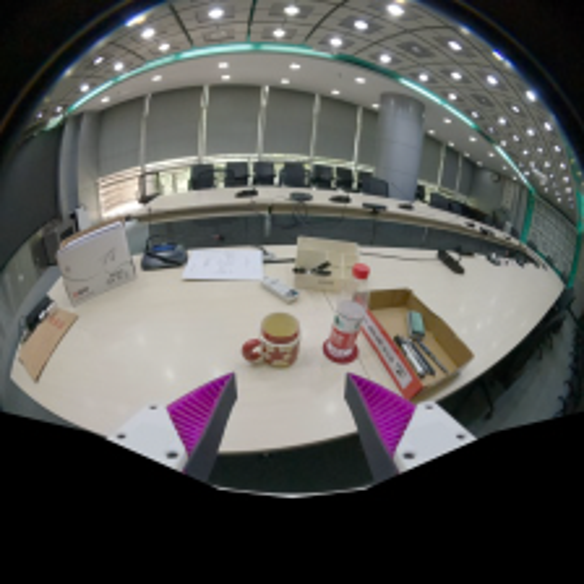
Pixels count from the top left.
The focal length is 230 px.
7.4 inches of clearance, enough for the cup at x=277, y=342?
Yep.
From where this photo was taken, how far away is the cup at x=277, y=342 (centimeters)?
About 43.9 centimeters.
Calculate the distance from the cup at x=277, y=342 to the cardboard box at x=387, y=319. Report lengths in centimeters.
About 37.8 centimeters.
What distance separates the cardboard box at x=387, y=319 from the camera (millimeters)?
About 647 millimeters.
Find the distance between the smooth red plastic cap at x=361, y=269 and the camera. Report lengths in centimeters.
About 38.6 centimeters.
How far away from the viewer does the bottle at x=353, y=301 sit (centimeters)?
About 41.6 centimeters.
